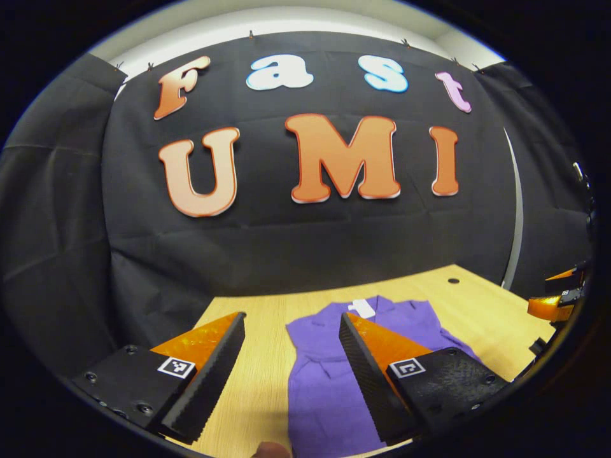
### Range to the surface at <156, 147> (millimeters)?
559

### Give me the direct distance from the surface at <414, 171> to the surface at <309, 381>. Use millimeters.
805

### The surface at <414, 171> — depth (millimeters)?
653

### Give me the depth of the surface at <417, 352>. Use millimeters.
80

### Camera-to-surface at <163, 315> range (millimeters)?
679

